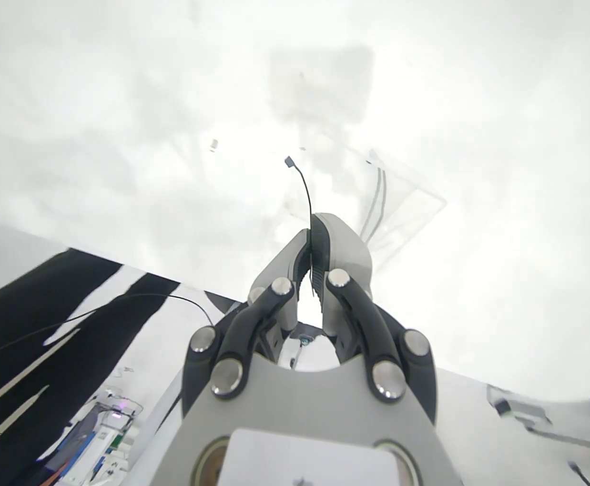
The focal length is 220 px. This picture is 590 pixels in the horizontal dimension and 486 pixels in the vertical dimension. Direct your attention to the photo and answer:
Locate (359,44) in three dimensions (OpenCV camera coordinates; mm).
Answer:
(39, -121, 117)

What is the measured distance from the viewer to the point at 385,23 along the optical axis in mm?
109

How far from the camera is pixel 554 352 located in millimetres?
230

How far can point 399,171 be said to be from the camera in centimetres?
15.5

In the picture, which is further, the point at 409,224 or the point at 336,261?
the point at 409,224

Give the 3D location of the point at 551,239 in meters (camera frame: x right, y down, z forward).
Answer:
(0.208, -0.003, 0.157)

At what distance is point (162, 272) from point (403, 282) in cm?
31.3

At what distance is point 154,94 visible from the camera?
166 millimetres

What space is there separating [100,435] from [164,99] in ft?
9.96

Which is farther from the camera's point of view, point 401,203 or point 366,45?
point 401,203

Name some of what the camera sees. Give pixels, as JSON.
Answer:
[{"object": "clear tray", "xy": [417, 200]}, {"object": "zip tie", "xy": [305, 189]}]

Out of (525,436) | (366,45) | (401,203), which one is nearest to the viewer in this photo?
(366,45)

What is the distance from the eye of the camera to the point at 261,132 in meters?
0.16

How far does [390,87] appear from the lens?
0.13 metres

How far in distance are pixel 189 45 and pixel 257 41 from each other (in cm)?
4.9

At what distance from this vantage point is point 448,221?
0.17 meters

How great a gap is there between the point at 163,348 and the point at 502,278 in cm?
236.1

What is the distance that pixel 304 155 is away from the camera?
166 millimetres
